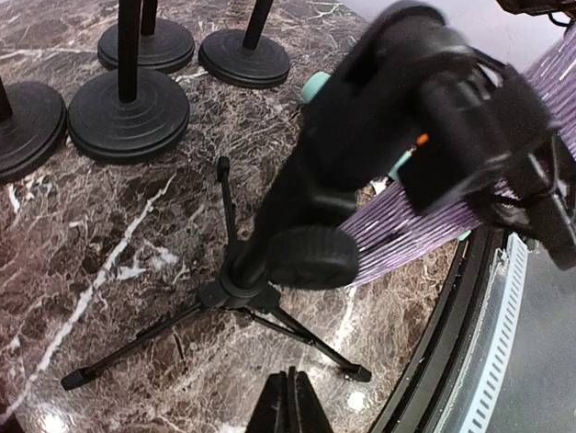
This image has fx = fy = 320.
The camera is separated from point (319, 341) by 0.200 m.
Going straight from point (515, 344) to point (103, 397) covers 0.400 m.
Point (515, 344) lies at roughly 0.278 m from the camera.
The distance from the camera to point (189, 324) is 0.188 m.
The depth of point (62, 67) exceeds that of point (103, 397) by 0.102 m.
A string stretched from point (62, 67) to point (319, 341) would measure 0.356 m.
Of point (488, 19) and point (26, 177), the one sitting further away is point (488, 19).
